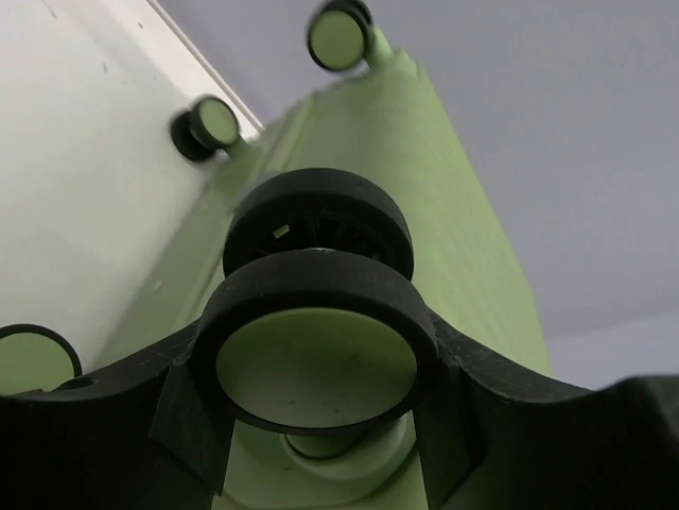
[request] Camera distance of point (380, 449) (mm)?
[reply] 133
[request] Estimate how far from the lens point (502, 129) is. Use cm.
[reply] 59.7
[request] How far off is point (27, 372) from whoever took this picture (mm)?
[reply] 240
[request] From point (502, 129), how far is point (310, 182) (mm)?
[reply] 562
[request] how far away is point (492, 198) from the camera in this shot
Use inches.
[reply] 27.3
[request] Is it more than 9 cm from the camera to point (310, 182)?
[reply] Yes.
